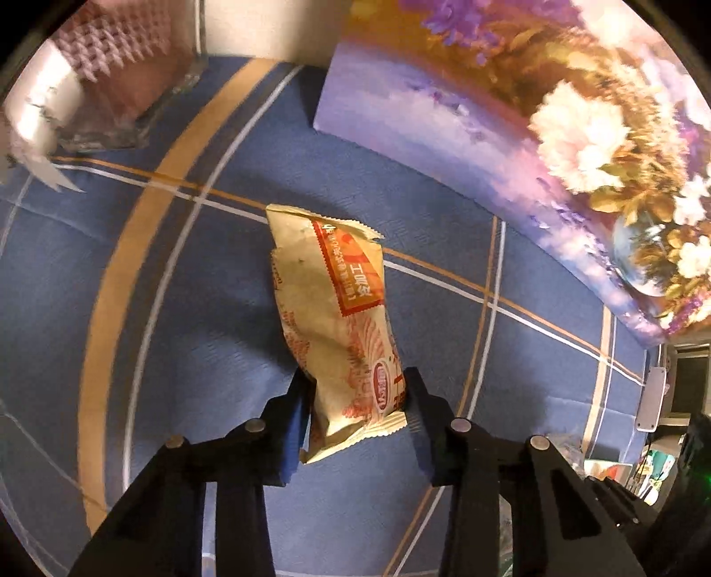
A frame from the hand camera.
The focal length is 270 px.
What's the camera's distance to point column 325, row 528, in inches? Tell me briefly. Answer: About 4.7in from the camera.
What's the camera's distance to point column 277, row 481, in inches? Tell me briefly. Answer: About 2.4in from the camera.
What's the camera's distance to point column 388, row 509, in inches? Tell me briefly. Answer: About 5.1in from the camera.
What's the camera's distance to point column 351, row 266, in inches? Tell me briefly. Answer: About 4.2in from the camera.
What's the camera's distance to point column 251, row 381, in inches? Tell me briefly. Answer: About 4.8in from the camera.
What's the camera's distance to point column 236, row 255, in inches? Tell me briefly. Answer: About 5.1in from the camera.
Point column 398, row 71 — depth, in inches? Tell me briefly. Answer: Approximately 4.2in.
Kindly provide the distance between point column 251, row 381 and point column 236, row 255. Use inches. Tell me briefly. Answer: Around 2.5in, point to point.
